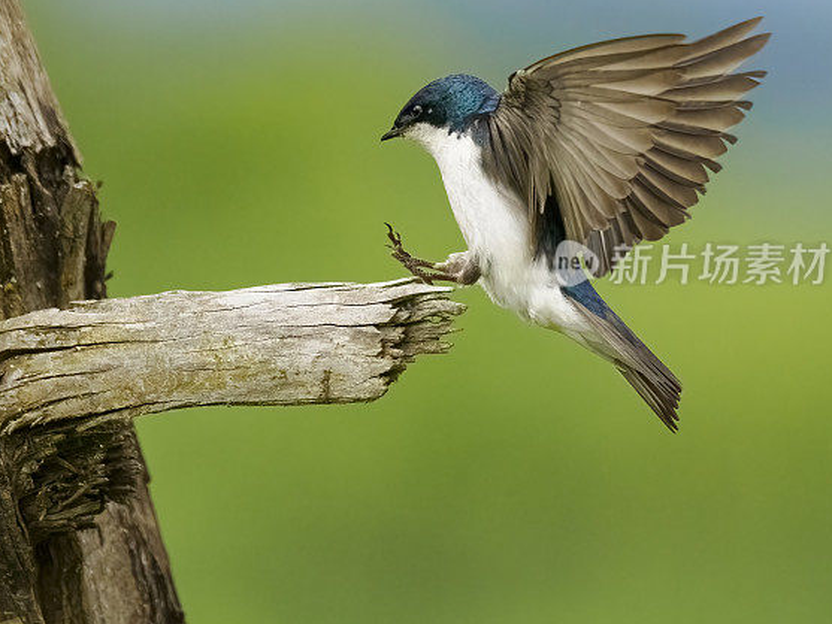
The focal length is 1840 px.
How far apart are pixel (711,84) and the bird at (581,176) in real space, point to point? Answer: 0.050 m
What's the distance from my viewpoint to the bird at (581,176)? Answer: 0.549 m
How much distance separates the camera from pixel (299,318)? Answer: 0.493 m
